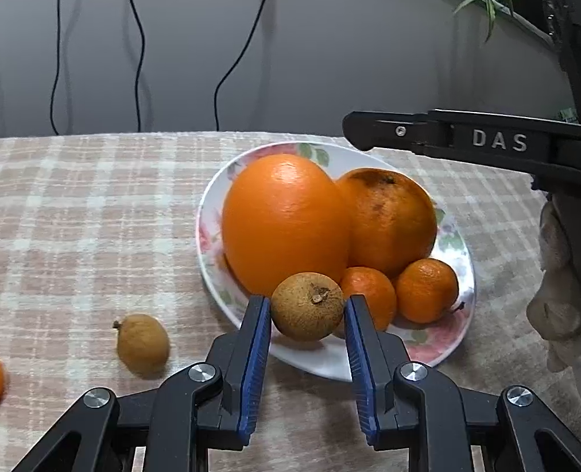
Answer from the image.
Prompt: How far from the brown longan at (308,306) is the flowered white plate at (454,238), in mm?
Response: 162 millimeters.

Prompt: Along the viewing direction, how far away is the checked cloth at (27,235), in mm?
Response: 181 millimeters.

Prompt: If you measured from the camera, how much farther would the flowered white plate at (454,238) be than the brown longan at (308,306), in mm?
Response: 117 millimeters.

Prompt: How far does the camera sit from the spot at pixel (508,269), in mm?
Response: 274 millimeters.

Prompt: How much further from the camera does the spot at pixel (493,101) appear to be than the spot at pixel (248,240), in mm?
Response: 422 millimeters.

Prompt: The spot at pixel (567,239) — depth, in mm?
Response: 126 millimeters.

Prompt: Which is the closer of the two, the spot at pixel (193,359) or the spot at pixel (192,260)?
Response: The spot at pixel (193,359).

